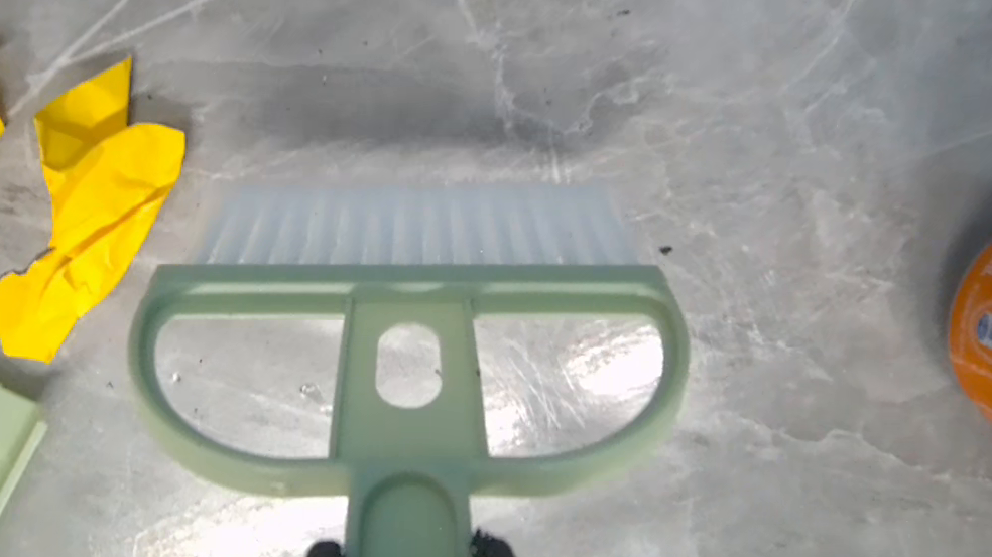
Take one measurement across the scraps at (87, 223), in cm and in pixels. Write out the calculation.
Actual size: about 8.5 cm
Opposite edges: (50, 362), (128, 76)
Apparent size = sqrt((128 - 50)^2 + (362 - 76)^2) = 296 px
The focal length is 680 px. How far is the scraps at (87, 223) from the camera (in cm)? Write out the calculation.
Distance = focal length * actual size / apparent size = 680 * 8.5 / 296 = 19.5 cm
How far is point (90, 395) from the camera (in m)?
0.208
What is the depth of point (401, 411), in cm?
10.2
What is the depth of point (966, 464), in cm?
20.1
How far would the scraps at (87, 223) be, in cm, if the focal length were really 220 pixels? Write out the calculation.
Distance = focal length * actual size / apparent size = 220 * 8.5 / 296 = 6.3 cm
